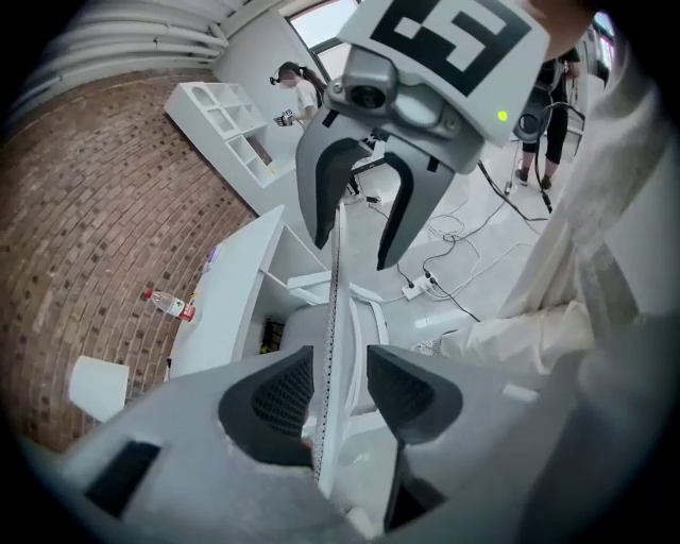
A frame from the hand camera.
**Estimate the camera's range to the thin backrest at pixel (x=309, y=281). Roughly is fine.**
approximately 0.66 m

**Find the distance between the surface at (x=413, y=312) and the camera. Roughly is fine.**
approximately 0.89 m

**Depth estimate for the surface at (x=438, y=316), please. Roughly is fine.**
approximately 0.82 m

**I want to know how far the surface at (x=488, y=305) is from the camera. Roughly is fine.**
approximately 0.70 m

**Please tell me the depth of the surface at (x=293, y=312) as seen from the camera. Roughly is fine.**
approximately 0.93 m

